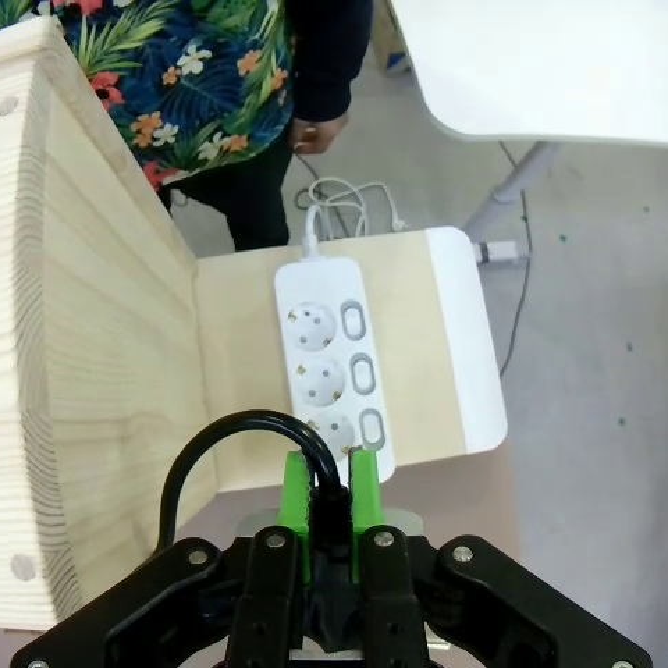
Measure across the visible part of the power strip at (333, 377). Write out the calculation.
True size: about 15.1 cm
Endpoints: (313, 257), (347, 452)
Apparent size = sqrt((347 - 313)^2 + (452 - 257)^2) = 198 px
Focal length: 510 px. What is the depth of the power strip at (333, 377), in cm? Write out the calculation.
Distance = focal length * true size / apparent size = 510 * 15.1 / 198 = 38.9 cm
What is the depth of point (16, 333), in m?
0.12
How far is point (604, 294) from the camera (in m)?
1.44
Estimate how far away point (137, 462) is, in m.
0.21
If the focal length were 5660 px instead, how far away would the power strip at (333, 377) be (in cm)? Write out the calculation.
Distance = focal length * true size / apparent size = 5660 * 15.1 / 198 = 431.6 cm
